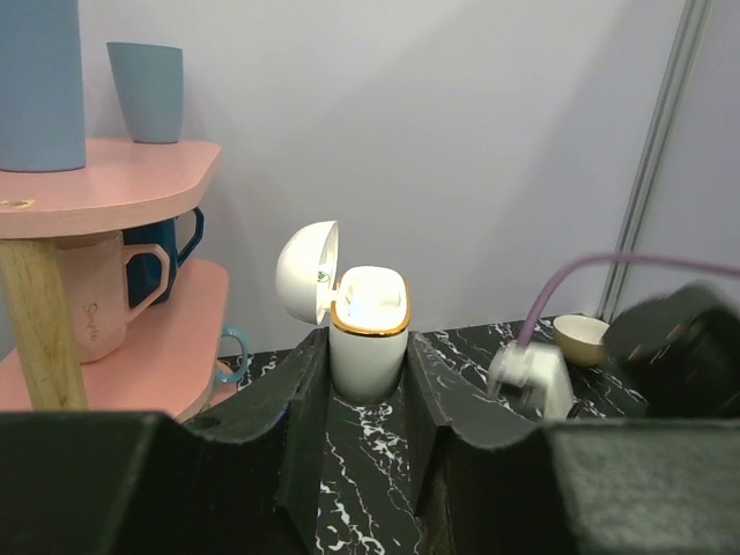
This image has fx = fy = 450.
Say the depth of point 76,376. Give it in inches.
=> 11.5 in
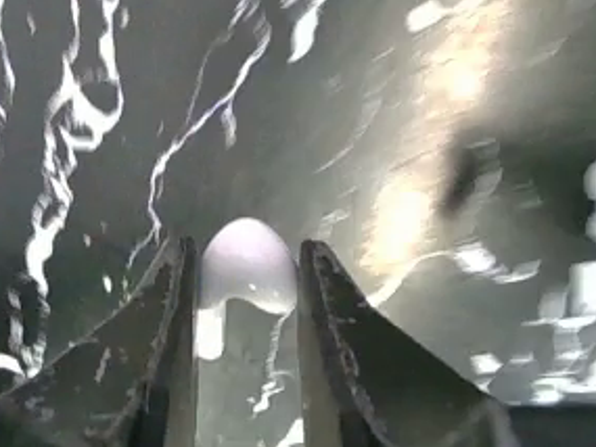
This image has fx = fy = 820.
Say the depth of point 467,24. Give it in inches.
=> 7.2 in
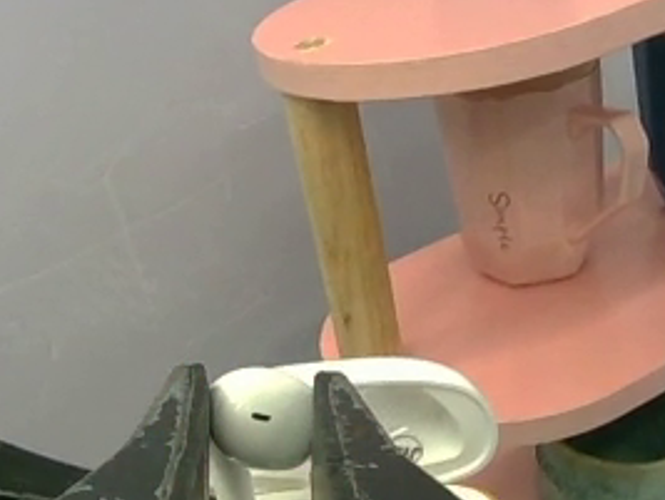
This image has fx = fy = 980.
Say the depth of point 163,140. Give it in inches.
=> 25.3 in
